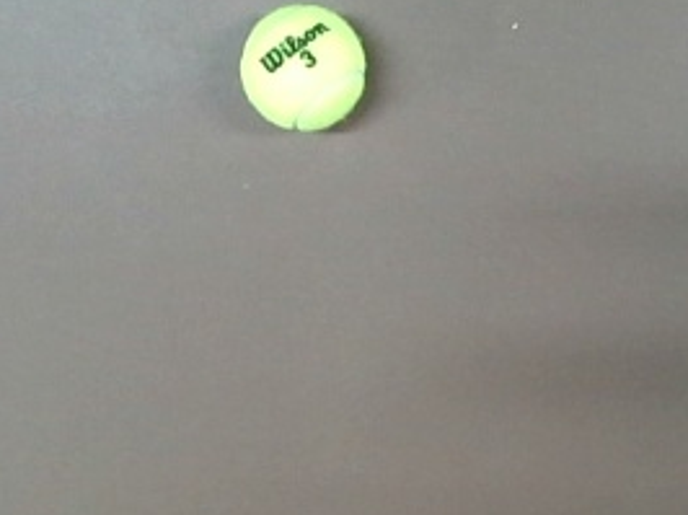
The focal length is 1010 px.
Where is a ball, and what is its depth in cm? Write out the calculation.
Location: (303, 53)
Opposite edges: (303, 6), (303, 130)
Apparent size = 130 − 6 = 124 px
True size ≈ 6.5 cm
Depth = focal length × true size / apparent size = 1010 × 6.5 / 124 = 52.9 cm
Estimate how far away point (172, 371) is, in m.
0.632
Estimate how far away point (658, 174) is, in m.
0.595
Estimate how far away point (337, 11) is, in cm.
58.2
